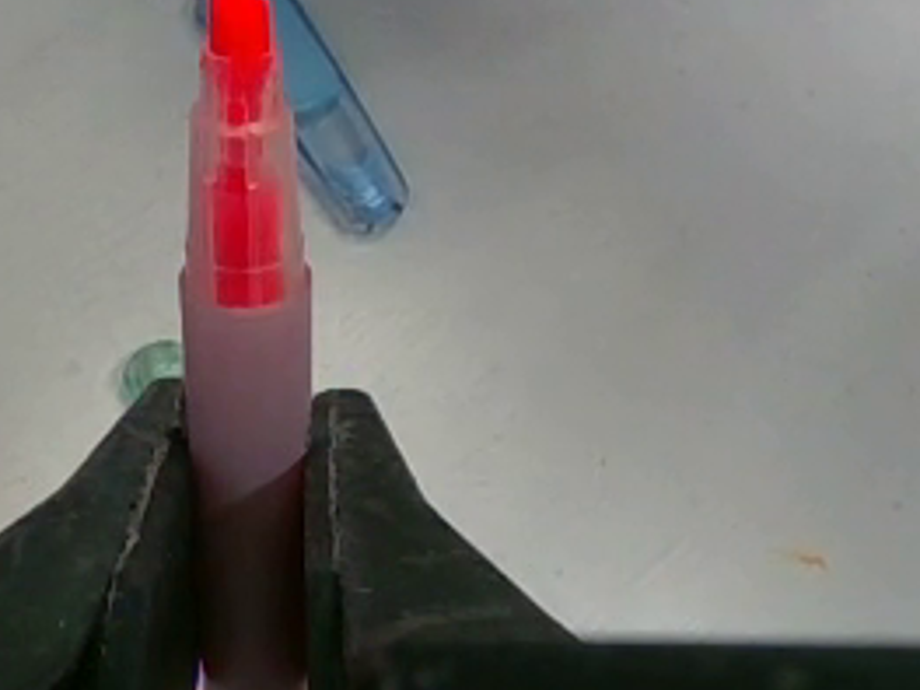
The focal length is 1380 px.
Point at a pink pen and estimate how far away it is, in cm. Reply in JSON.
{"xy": [243, 285], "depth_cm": 10.9}
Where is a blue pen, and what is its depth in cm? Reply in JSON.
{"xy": [351, 166], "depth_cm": 37.7}
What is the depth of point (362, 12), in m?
0.404
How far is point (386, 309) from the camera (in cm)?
37.5
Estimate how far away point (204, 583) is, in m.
0.128
